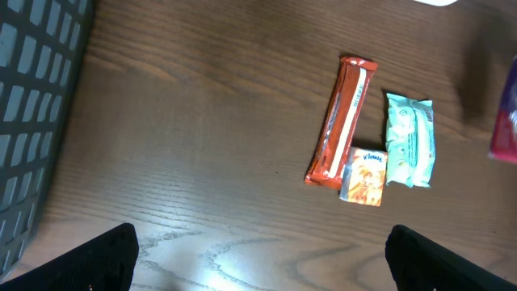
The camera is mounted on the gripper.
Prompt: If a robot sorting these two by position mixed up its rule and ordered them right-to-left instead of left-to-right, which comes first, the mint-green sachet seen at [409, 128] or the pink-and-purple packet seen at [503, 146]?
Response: The pink-and-purple packet.

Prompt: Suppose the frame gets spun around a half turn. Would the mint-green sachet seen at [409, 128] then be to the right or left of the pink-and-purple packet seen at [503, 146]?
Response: Right.

